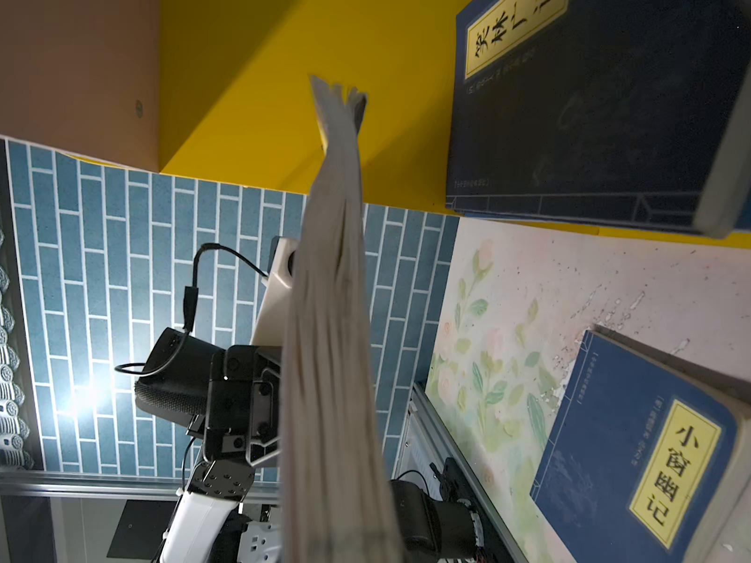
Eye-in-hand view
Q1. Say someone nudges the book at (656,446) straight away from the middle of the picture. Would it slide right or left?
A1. right

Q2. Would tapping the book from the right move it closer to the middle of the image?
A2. yes

